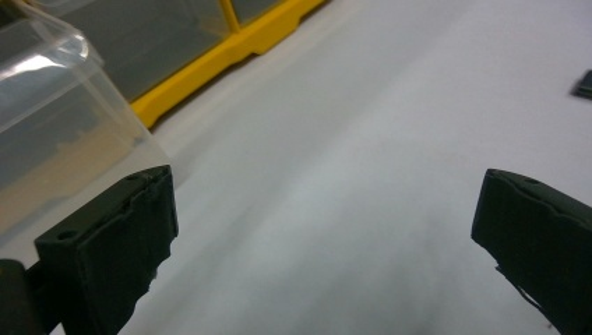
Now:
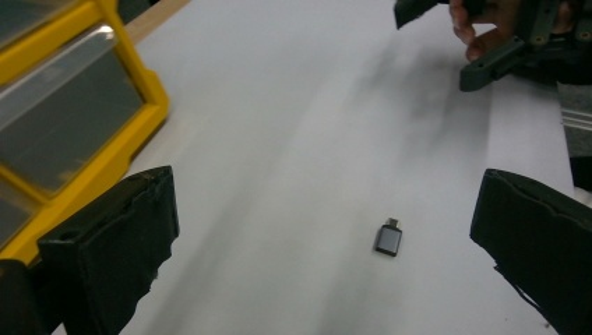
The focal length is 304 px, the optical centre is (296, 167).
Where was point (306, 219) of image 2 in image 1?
[479, 68]
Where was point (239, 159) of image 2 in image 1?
[404, 25]
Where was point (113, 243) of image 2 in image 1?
on the gripper
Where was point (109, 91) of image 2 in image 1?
out of view
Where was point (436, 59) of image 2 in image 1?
out of view
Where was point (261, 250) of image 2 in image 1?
[425, 87]
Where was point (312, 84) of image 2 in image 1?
out of view
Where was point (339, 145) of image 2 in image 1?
[526, 15]
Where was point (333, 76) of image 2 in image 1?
out of view
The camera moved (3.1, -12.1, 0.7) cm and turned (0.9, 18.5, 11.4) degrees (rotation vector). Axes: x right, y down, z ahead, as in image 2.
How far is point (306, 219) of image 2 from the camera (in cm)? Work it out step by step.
Match in image 1: (479, 68)
Lens distortion: small
Corrected for the turn = (479, 68) rotated by (-0.9, -18.5, -11.4) degrees = (345, 63)
Shift in y = 63 - 219 = -156 px
Pixels from centre = 63 - 167 = -104 px
Depth = (focal length * move down - pixels from centre * move ahead) / shift = (304 * (-12.1) - (-104) * 0.7) / (-156) = (-3678.4 - (-72.8)) / (-156) = -3605.6 / (-156) = 23.1 cm
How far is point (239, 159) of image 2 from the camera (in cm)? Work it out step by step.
Match in image 1: (404, 25)
Lens distortion: small
Corrected for the turn = (404, 25) rotated by (-0.9, -18.5, -11.4) degrees = (274, 29)
Shift in y = 29 - 159 = -130 px
Pixels from centre = 29 - 167 = -138 px
Depth = (focal length * move down - pixels from centre * move ahead) / shift = (304 * (-12.1) - (-138) * 0.7) / (-130) = (-3678.4 - (-96.6)) / (-130) = -3581.8 / (-130) = 27.6 cm
